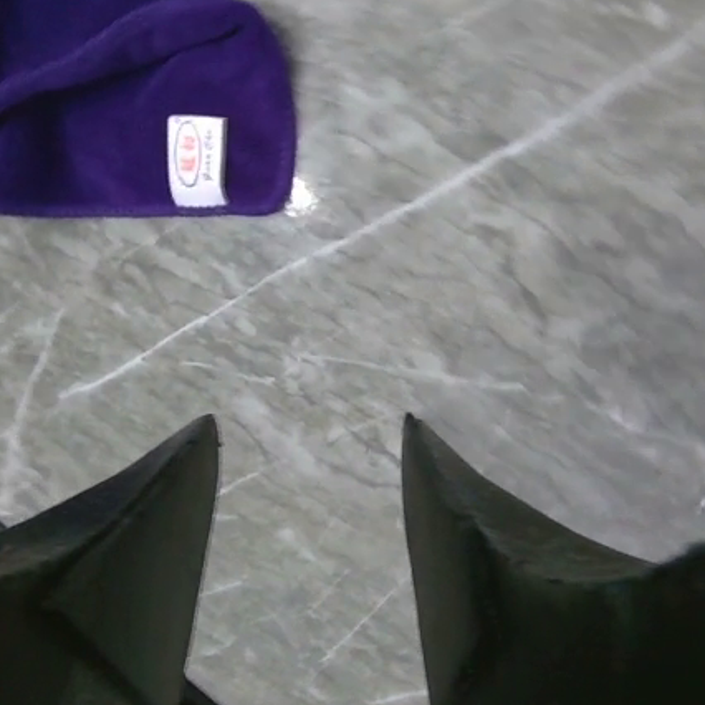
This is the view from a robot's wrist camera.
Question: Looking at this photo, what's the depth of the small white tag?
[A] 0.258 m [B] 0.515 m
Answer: [A]

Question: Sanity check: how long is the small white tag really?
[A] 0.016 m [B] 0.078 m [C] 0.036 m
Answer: [C]

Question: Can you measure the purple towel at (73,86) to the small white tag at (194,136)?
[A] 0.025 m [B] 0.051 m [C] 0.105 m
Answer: [B]

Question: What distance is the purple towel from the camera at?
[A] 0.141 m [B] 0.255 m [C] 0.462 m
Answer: [B]

